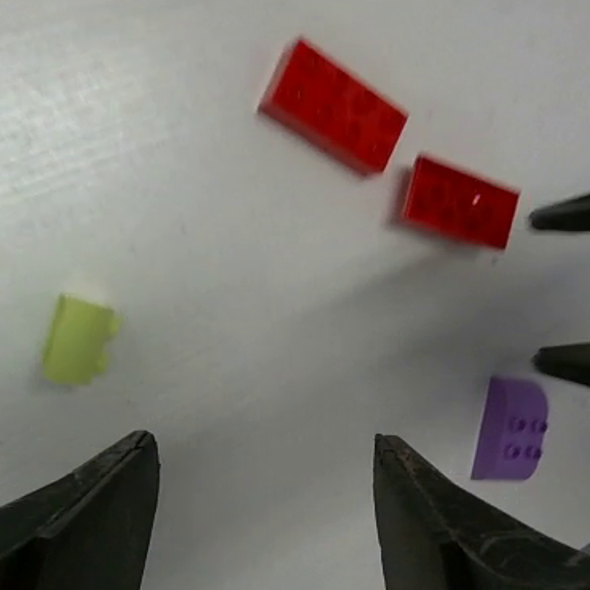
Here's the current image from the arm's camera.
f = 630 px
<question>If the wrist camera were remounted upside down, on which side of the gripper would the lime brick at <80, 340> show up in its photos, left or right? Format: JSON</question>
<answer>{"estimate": "right"}</answer>
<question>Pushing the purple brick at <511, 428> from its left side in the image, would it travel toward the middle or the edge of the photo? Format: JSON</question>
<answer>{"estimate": "the edge"}</answer>
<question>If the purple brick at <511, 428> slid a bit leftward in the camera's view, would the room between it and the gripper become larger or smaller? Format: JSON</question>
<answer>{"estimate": "smaller"}</answer>
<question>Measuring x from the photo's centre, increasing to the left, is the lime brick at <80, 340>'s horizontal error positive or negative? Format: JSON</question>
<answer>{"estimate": "positive"}</answer>
